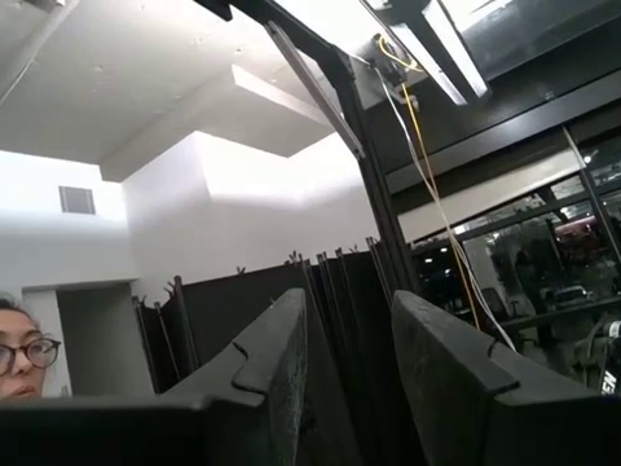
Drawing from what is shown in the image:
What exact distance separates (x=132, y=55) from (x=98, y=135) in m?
0.900

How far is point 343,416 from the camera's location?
2.750 m

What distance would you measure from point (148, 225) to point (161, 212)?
0.167m

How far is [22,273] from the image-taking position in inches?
112.80

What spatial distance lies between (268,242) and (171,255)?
0.771m

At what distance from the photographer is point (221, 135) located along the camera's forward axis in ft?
11.490

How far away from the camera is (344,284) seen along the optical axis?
3094 millimetres

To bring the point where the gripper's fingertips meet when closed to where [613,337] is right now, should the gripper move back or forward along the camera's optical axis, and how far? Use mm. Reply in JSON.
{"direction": "forward", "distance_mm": 415}

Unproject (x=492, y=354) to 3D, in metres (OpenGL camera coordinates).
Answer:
(0.030, -0.020, -0.069)

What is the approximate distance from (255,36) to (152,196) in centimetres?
154.5

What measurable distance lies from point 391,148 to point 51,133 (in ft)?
8.917

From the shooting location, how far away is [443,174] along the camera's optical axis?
3677mm

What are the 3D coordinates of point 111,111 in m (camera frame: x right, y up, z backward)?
(-1.433, 0.873, -3.029)

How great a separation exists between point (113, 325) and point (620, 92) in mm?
4307

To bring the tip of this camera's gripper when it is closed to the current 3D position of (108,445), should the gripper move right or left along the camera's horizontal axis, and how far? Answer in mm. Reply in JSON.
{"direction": "left", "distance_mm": 30}

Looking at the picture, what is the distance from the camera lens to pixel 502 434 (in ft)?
0.183

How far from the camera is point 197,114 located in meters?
3.172

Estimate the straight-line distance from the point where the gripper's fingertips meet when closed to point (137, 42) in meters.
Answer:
2.846

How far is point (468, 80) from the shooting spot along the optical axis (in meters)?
2.306

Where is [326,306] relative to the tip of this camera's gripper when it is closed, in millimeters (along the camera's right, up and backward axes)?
(106, -509, -2921)

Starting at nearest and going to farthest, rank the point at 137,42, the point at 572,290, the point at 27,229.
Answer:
the point at 137,42, the point at 27,229, the point at 572,290

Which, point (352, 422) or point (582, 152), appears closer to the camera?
point (352, 422)

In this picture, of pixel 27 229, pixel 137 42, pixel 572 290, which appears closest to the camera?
pixel 137 42

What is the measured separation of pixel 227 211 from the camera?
322.6cm

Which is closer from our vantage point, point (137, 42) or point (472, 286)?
point (137, 42)

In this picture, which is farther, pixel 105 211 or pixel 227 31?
pixel 105 211

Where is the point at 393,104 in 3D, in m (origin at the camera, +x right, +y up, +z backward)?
(0.760, 1.170, -3.800)
